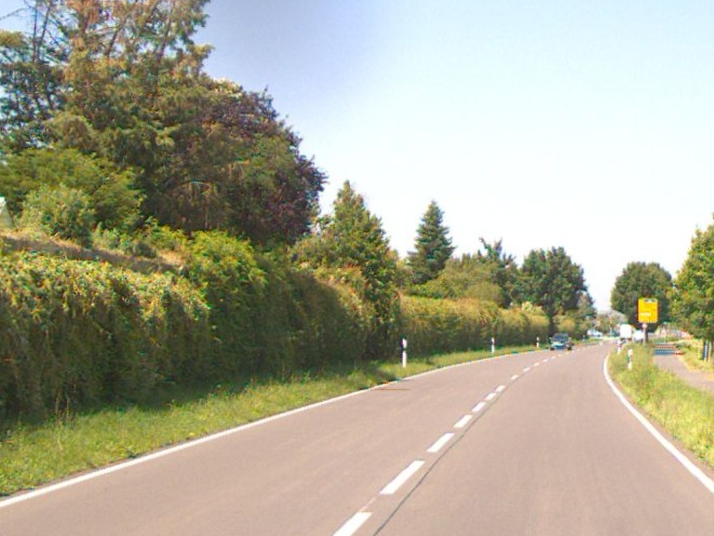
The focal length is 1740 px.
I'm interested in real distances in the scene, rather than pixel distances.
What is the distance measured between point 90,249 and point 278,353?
16.4m

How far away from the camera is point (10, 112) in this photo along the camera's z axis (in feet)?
142

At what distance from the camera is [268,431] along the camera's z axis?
2676 centimetres

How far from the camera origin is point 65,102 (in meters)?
41.5

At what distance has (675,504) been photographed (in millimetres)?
15999

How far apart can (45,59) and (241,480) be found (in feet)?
88.5

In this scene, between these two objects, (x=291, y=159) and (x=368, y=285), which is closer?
(x=291, y=159)

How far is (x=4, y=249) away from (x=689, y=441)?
982 centimetres

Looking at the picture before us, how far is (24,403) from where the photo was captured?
958 inches

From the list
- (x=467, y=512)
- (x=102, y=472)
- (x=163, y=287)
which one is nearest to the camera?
(x=467, y=512)

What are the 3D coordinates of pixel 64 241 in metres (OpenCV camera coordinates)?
(-4.70, -0.40, 29.13)

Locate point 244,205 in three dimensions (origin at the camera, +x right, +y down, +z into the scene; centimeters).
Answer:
(-294, -157, 4717)

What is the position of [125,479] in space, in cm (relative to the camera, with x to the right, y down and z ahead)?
(-241, 212, 1870)

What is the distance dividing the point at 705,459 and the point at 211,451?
6401 millimetres

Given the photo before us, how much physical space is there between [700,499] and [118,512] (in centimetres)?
540

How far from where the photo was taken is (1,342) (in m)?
22.8

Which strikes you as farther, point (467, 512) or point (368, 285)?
point (368, 285)

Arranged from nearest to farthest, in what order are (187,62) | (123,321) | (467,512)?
(467,512), (123,321), (187,62)

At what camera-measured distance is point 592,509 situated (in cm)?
1536

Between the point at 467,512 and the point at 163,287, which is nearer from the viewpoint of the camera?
the point at 467,512

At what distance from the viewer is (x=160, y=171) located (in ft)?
137

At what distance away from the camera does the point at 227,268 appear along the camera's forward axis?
39.4 metres

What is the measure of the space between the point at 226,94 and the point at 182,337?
368 inches
